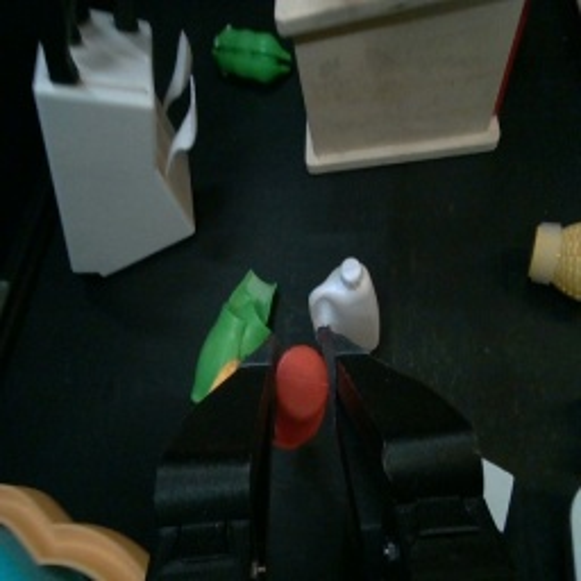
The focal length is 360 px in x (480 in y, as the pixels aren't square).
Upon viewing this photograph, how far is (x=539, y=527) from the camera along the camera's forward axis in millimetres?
210

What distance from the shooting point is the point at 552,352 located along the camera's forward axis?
0.787 feet

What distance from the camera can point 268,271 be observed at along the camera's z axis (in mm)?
315

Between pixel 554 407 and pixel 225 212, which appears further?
pixel 225 212

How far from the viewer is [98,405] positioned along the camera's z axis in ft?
1.02

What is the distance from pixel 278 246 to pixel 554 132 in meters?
0.24

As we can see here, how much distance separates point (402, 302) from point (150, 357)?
21.7cm

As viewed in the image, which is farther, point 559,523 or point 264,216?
point 264,216

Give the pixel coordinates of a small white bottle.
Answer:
[343, 302]

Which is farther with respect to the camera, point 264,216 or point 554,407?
point 264,216

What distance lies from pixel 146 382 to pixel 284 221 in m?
0.16

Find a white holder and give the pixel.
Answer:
(110, 148)

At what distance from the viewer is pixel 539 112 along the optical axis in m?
0.30

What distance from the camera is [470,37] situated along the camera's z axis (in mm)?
244

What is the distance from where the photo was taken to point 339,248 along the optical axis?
306 mm

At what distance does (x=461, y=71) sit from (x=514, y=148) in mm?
78

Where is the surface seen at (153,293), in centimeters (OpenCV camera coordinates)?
(-13.1, 0.1, 33.5)

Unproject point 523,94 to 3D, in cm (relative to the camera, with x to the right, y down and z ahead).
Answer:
(20.5, -13.2, 31.1)

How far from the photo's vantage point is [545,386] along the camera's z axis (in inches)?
9.22
